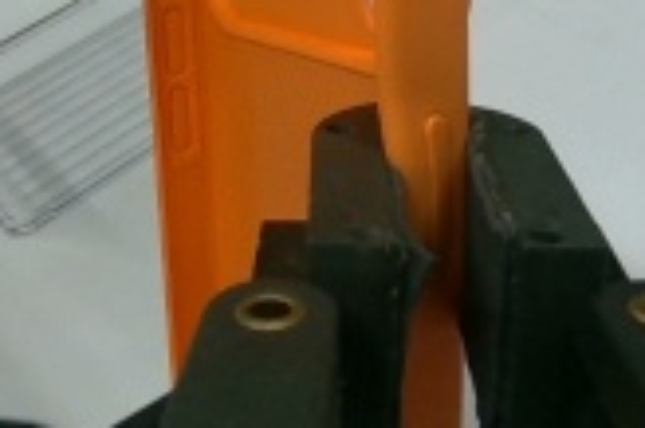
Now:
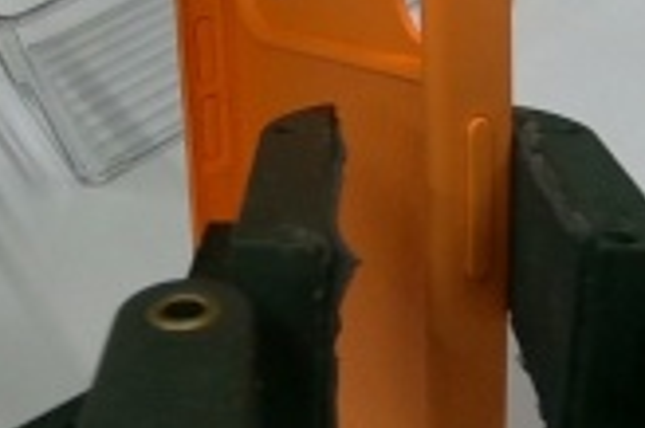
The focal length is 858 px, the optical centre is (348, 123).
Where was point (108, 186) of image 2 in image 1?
[34, 235]
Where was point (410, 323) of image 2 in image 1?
hidden
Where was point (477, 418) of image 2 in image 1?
on the gripper
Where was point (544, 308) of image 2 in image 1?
on the gripper
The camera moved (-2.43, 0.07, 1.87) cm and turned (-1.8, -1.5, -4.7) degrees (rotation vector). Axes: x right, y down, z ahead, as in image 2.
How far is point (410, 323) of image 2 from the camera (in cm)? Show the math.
Match in image 1: hidden, so can't triangulate
Depth by eye ≈ 9.8 cm
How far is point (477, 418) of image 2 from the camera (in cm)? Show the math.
Match in image 1: it moves with the camera, so can't triangulate
Depth by eye ≈ 9.1 cm
